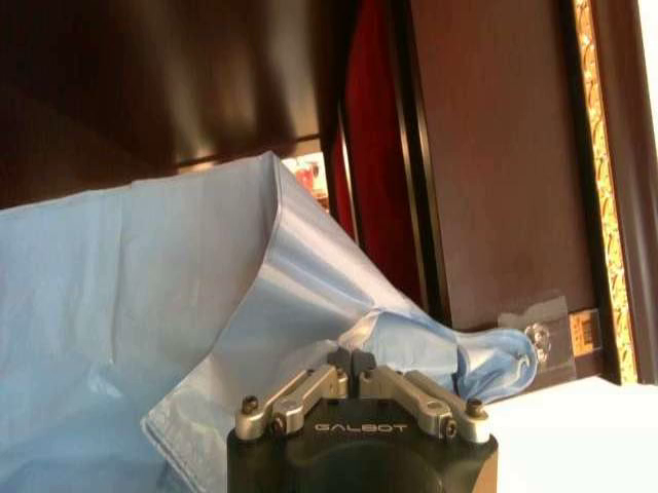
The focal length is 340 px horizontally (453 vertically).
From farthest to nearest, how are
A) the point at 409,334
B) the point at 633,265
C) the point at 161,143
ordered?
the point at 161,143 → the point at 633,265 → the point at 409,334

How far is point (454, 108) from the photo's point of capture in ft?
0.877

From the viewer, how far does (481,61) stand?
0.270 metres

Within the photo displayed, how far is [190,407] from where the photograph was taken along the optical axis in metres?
0.210

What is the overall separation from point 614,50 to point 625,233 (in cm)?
10.7

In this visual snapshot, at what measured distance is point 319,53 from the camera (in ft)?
2.184

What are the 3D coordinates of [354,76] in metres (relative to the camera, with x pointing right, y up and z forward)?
(0.040, 0.254, 0.654)

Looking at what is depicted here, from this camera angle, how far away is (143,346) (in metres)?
0.234

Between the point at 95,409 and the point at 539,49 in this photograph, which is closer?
the point at 95,409

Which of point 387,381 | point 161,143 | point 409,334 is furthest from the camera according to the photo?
point 161,143

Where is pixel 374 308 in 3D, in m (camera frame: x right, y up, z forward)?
(0.027, -0.029, 0.219)

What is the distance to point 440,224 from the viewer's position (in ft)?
0.867

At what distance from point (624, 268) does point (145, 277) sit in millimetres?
365

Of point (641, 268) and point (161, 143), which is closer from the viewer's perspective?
point (641, 268)

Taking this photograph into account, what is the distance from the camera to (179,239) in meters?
0.247

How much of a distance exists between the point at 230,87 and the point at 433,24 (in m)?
0.534

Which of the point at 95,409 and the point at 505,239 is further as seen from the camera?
the point at 505,239

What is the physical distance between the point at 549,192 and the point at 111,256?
34.2 centimetres

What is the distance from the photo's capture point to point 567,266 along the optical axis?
0.271m

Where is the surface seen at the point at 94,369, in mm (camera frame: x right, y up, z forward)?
(-166, -62, 229)

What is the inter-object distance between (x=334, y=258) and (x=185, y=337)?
0.114 m

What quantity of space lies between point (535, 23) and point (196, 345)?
0.327 metres

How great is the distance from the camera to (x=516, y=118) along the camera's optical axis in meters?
0.272
